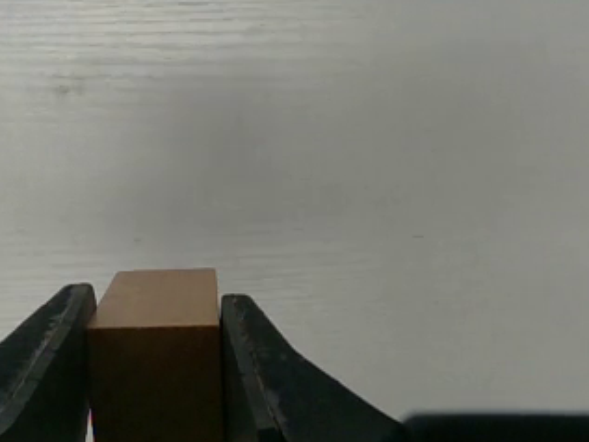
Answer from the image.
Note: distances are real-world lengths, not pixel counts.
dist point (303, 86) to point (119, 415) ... 15.9 centimetres
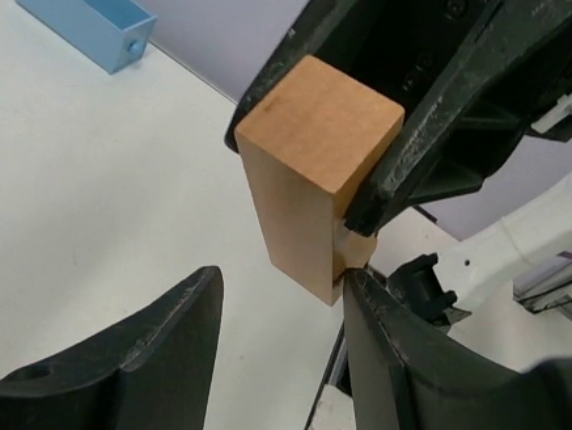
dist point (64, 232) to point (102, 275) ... 6.1 centimetres
